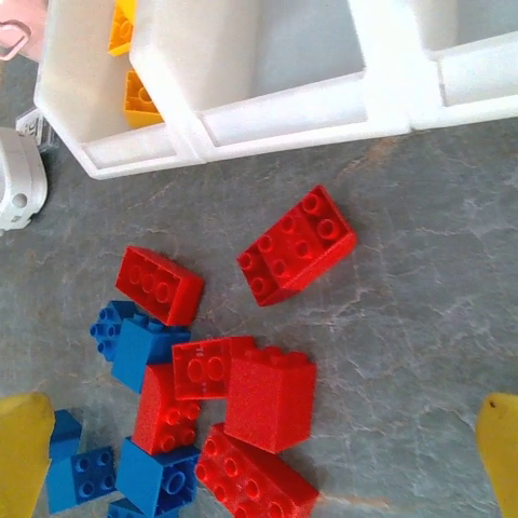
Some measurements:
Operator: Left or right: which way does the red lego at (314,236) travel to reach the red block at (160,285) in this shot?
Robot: Left.
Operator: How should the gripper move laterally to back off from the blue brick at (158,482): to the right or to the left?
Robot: Right.
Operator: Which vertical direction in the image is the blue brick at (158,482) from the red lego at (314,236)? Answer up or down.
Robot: Down.
